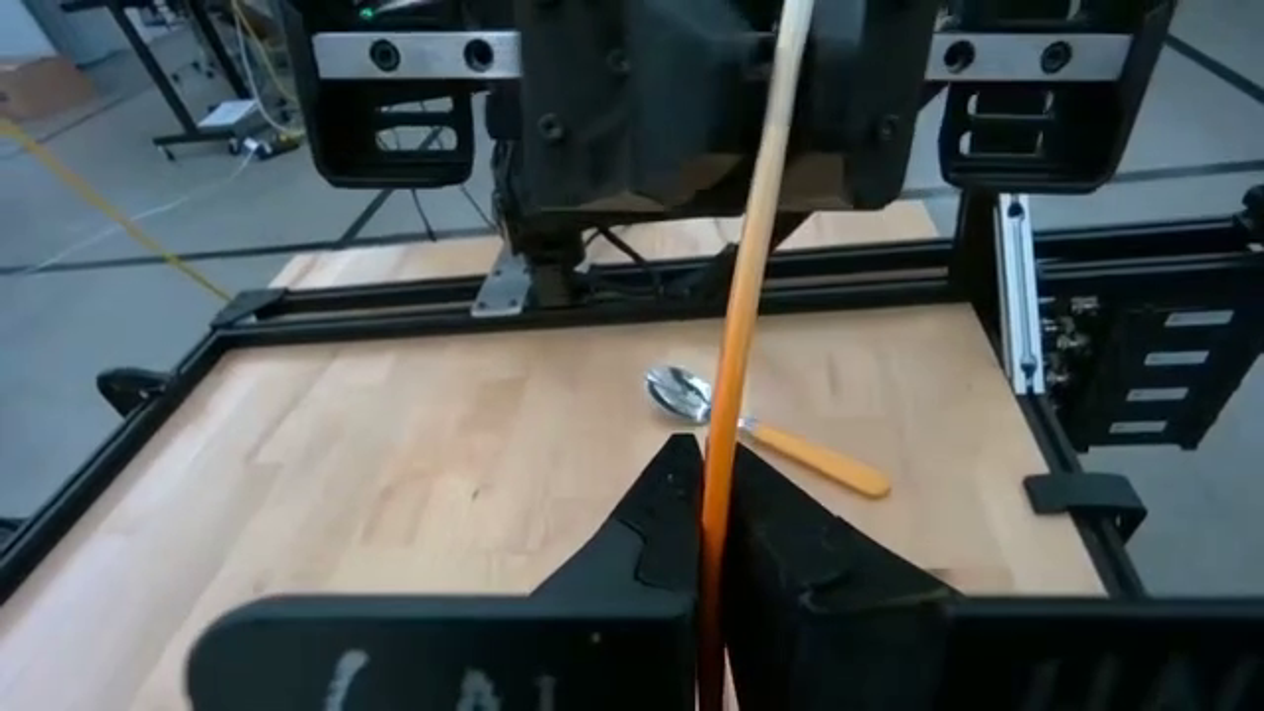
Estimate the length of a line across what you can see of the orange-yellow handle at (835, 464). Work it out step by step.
True size ≈ 10.3 cm
Edges: (753, 423), (889, 491)
Size in pixels = √((889 - 753)² + (491 - 423)²) = 152 px
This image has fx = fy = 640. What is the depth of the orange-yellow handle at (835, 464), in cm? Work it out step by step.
Depth = focal length × true size / size in pixels = 640 × 10.3 / 152 = 43.4 cm
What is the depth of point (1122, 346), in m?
0.530
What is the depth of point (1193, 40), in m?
2.920
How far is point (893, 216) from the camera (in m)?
0.641
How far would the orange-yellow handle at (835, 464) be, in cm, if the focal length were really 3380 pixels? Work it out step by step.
Depth = focal length × true size / size in pixels = 3380 × 10.3 / 152 = 229.0 cm
